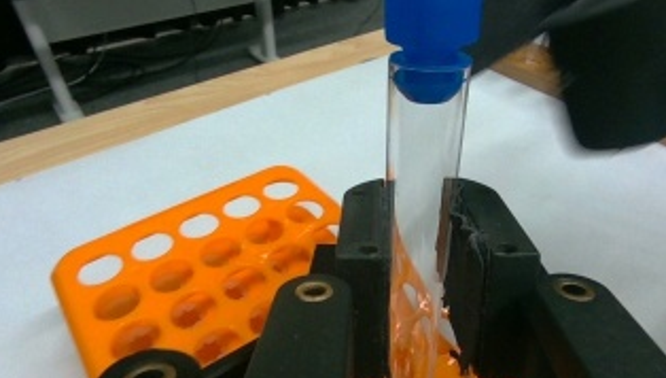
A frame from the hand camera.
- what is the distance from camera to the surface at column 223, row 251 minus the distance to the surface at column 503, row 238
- 0.143 m
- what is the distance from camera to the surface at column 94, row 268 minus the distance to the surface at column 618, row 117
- 0.204 m
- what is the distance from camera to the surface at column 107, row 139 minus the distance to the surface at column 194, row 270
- 0.206 m
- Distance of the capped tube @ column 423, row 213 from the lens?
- 0.076 m
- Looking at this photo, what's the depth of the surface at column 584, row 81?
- 0.064 m
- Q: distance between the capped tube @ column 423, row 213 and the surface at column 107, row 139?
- 0.394 m
